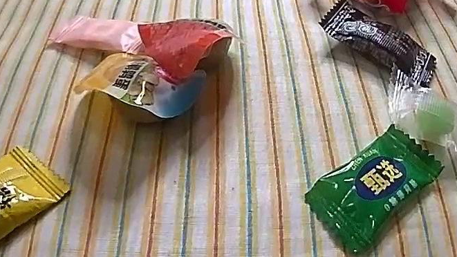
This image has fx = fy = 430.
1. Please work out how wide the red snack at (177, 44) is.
2.8 centimetres
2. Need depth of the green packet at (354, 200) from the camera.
12.1 centimetres
